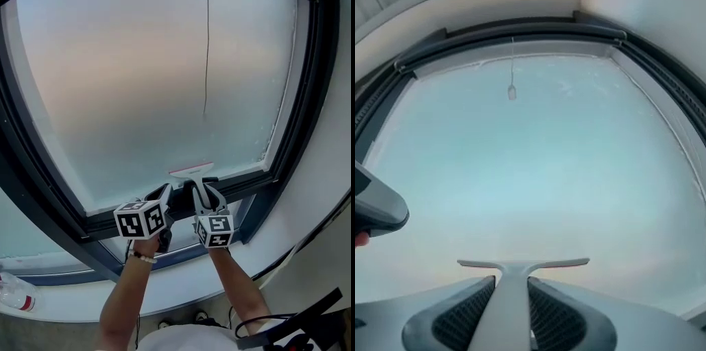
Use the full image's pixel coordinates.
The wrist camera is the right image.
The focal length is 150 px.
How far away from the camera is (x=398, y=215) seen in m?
0.09

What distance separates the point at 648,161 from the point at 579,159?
0.13 meters

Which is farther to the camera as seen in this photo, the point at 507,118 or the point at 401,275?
the point at 507,118

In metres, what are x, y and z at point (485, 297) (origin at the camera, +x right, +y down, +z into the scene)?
(-0.029, 0.082, 0.079)

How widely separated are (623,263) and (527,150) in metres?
0.22

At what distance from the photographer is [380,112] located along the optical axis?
0.33 metres

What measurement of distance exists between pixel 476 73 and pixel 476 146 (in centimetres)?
33.9

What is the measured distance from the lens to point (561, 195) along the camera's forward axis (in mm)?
212

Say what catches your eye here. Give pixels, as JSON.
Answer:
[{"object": "squeegee", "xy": [504, 332]}]

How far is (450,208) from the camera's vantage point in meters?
0.20

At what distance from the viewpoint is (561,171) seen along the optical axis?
23.3 cm

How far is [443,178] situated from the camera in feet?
0.76

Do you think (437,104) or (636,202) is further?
(437,104)

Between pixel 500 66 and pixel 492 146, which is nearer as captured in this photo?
pixel 492 146

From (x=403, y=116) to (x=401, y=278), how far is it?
436 millimetres

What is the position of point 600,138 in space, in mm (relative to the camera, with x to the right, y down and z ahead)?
(126, -68, 270)

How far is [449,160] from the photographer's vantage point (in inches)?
9.93

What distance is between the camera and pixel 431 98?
0.39 meters
